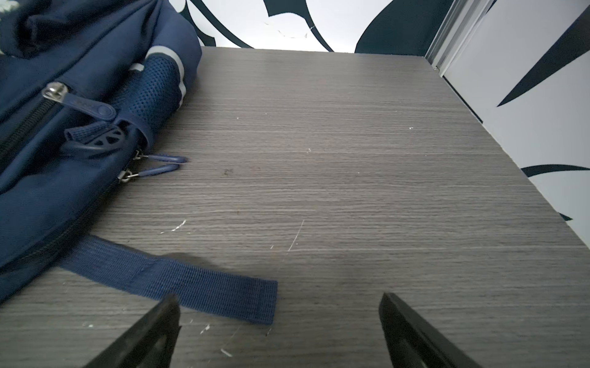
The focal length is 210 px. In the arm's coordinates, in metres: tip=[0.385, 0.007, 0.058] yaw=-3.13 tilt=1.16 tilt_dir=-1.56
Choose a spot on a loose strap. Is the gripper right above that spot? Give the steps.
Loose strap: at (191, 287)
Spot straight below the gripper: (286, 319)
Gap right in the image ≈ -0.063 m
Gap up in the image ≈ 0.016 m
Image right, in the arm's axes = (cos(yaw), sin(yaw)) = (cos(-3.13), sin(-3.13)) = (-1.000, -0.012)
Image up, in the arm's axes = (-sin(yaw), cos(yaw)) = (0.012, -1.000)
Move = gap right * image right + gap up * image up = -0.063 * (-1.000, -0.012) + 0.016 * (0.012, -1.000) = (0.063, -0.015) m
Goal = tip + move = (0.385, 0.007) + (0.063, -0.015) = (0.448, -0.008) m
Distance to move = sqrt(0.063^2 + (-0.015)^2) = 0.065 m
Lined up (within 0.02 m)? 0.065 >= 0.02, so no
